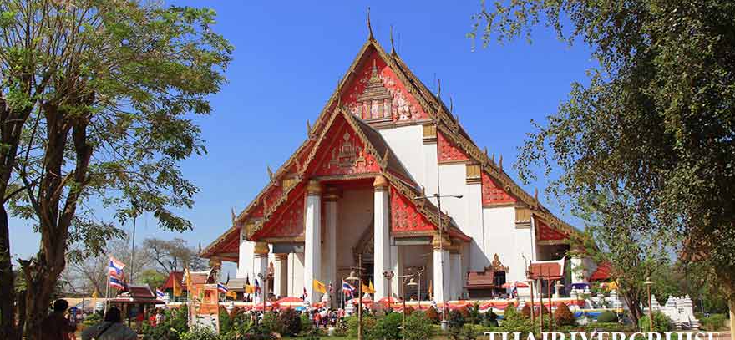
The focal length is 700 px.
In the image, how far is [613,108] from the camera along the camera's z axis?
9.24 metres

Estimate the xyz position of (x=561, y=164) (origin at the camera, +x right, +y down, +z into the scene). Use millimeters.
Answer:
(2780, -84, 10077)

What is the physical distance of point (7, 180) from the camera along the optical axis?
28.1 ft

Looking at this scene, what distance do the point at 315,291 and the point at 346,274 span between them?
3.73m

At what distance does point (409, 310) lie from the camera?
76.6ft

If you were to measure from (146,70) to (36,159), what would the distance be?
1.96 m

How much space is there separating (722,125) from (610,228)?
2.87 metres

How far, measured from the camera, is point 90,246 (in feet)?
32.9

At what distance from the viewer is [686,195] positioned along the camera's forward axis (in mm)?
8001

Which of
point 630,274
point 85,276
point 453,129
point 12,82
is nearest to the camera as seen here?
point 12,82

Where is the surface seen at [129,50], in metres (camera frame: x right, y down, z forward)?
(-2.96, -1.48, 8.73)

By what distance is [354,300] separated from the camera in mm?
25114

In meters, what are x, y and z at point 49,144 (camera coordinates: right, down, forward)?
(-4.05, -0.33, 8.95)

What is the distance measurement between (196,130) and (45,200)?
2.20 meters

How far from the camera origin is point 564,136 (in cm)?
987

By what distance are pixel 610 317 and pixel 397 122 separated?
42.4ft

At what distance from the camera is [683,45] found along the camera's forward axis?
747cm

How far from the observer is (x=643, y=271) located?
69.0 ft

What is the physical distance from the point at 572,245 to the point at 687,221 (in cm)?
1744

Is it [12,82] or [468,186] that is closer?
[12,82]

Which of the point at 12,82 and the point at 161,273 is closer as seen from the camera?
the point at 12,82

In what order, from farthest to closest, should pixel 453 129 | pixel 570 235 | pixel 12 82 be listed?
pixel 453 129 → pixel 570 235 → pixel 12 82

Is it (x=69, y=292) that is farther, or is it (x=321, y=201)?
(x=69, y=292)
